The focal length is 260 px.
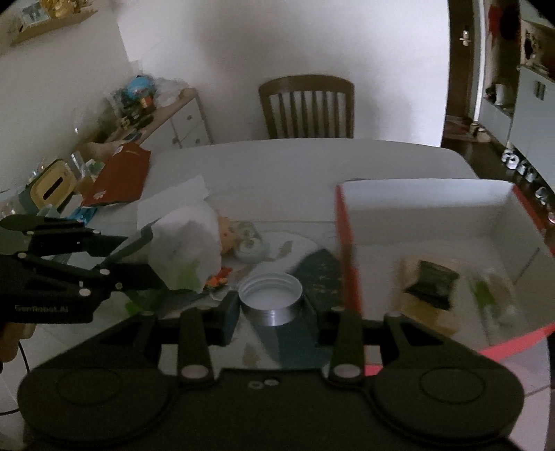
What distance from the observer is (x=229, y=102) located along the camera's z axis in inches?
47.61

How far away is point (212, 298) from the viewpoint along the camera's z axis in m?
0.342

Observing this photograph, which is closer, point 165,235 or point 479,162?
point 165,235

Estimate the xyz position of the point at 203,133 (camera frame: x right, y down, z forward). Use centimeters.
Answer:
(-37.1, -55.9, 128.2)

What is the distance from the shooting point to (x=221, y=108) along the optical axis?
4.076 feet

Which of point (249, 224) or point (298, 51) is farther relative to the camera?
point (298, 51)

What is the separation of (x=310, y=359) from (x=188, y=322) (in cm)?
22.2

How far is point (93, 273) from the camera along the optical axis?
0.129 m

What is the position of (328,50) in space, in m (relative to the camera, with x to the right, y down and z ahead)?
(0.256, -0.853, 0.931)

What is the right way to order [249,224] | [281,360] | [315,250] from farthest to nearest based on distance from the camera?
[249,224]
[315,250]
[281,360]

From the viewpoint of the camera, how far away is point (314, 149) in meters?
0.571

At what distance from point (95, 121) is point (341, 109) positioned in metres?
1.118

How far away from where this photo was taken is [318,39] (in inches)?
35.45

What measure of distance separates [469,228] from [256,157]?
0.469m

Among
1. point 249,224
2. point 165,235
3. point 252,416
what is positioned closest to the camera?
point 252,416

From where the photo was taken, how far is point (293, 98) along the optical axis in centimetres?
113.3

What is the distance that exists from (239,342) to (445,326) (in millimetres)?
243

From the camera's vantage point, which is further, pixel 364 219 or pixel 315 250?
pixel 315 250

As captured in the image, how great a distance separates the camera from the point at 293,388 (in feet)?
0.166

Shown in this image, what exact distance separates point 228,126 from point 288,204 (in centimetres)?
106.0

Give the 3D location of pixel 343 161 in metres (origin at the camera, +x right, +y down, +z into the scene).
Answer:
(0.152, -0.163, 0.521)

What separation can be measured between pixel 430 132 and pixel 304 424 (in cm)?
148.3

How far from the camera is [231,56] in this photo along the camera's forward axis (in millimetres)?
1018
